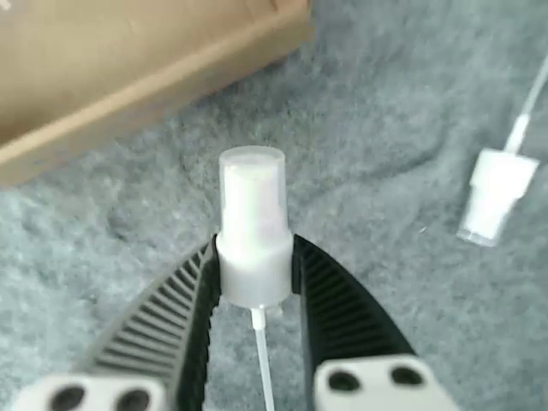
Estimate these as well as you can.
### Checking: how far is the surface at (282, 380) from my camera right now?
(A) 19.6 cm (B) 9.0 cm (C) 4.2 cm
A

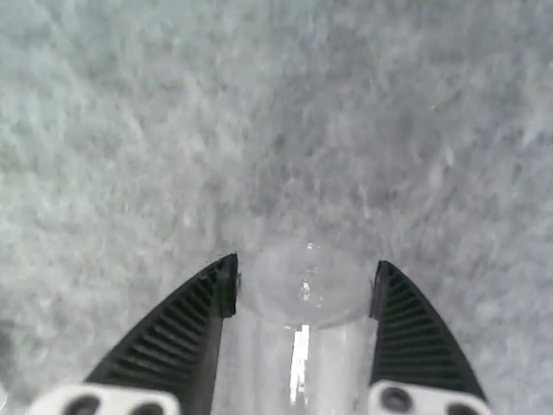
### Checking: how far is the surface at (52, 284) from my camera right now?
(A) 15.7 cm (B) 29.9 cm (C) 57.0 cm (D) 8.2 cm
A

